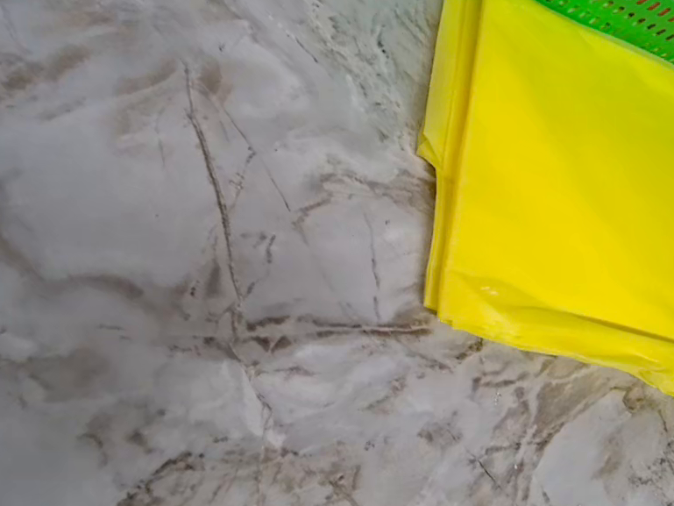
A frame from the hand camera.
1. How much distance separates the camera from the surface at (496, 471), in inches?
From where the picture was taken, the surface at (496, 471) is about 9 inches away.
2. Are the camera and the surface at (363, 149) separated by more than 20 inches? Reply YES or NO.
NO.
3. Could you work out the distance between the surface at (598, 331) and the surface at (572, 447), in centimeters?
Taking depth into account, the surface at (598, 331) and the surface at (572, 447) are 5 centimeters apart.
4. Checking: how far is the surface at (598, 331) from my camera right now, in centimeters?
The distance between the lens and the surface at (598, 331) is 26 centimeters.
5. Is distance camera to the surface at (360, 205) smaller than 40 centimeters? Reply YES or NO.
YES.
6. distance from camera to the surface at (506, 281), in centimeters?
The surface at (506, 281) is at a depth of 25 centimeters.
